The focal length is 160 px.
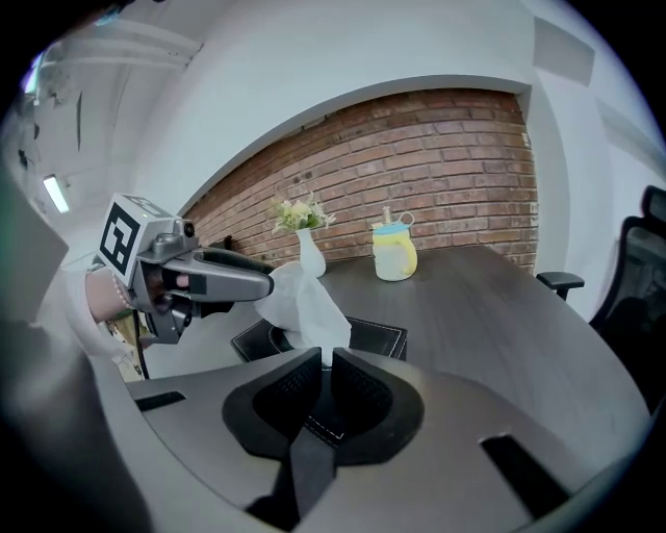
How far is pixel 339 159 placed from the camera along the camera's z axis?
0.615m

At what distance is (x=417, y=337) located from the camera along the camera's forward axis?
0.243 meters

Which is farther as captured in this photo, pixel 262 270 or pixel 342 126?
pixel 342 126

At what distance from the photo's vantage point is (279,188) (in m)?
0.764

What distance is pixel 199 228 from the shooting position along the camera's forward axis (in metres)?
1.142

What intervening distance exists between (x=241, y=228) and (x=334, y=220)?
722mm

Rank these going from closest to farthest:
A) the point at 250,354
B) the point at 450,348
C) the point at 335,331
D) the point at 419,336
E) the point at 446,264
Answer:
the point at 335,331 → the point at 250,354 → the point at 450,348 → the point at 419,336 → the point at 446,264

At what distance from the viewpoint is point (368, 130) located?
1.720 ft

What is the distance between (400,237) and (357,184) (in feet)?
1.249

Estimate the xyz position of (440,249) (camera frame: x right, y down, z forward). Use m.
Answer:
(0.475, -0.090, 0.590)

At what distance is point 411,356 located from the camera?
0.700ft

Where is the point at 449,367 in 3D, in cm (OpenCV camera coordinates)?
(17.1, 14.0, 17.1)

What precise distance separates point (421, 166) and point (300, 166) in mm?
553

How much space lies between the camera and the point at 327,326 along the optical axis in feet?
0.432

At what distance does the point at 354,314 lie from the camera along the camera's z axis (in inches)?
14.09

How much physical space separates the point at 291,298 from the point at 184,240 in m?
0.144

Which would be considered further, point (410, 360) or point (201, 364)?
point (201, 364)

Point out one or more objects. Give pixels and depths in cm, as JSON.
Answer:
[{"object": "tissue box", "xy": [377, 336], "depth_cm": 15.7}]
